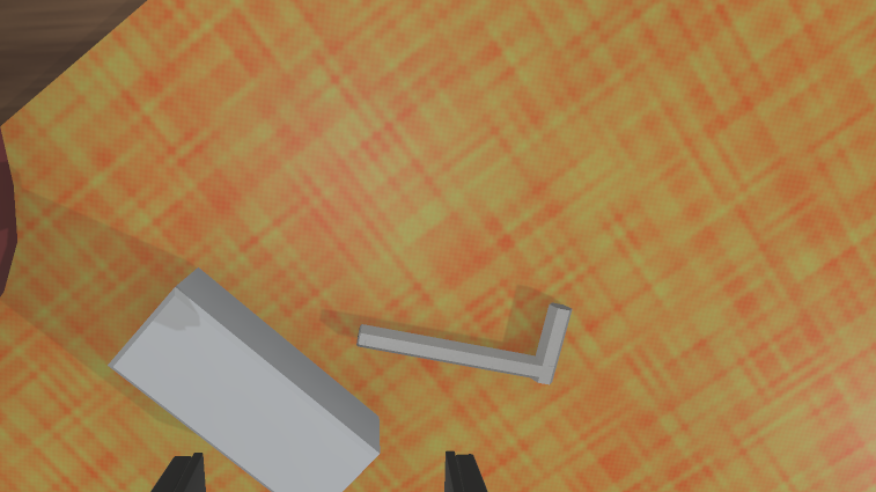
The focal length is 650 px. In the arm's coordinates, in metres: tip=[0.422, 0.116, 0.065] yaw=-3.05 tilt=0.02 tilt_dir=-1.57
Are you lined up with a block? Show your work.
Block: pixel (250, 395)
Spot straight below the gripper: (338, 378)
Error right in the image: about -0.020 m
Error up in the image: about 0.005 m, after correcting for the viewing angle (in raw pixels, the point is below the landing spot)
Image right, in the arm's axes = (cos(yaw), sin(yaw)) = (cos(-3.05), sin(-3.05)) = (-0.996, -0.091)
Image up, in the arm's axes = (-sin(yaw), cos(yaw)) = (0.091, -0.996)
Move = error right * image right + error up * image up = -0.020 * (-0.996, -0.091) + 0.005 * (0.091, -0.996) = (0.020, -0.003) m
Target = tip + move = (0.422, 0.116) + (0.020, -0.003) = (0.442, 0.113) m
Distance to move = sqrt(0.020^2 + (-0.003)^2) = 0.02022 m
Lined up (within 0.02 m)? 0.02022 >= 0.02, so no
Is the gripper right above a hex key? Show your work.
Hex key: pixel (476, 353)
Spot straight below the gripper: (338, 378)
Error right in the image: about 0.037 m
Error up in the image: about 0.009 m
Image right, in the arm's axes = (cos(yaw), sin(yaw)) = (cos(-3.05), sin(-3.05)) = (-0.996, -0.091)
Image up, in the arm's axes = (-sin(yaw), cos(yaw)) = (0.091, -0.996)
Move = error right * image right + error up * image up = 0.037 * (-0.996, -0.091) + 0.009 * (0.091, -0.996) = (-0.036, -0.012) m
Target = tip + move = (0.422, 0.116) + (-0.036, -0.012) = (0.386, 0.104) m
Distance to move = sqrt((-0.036)^2 + (-0.012)^2) = 0.038 m
Lined up (within 0.02 m)? 0.038 >= 0.02, so no
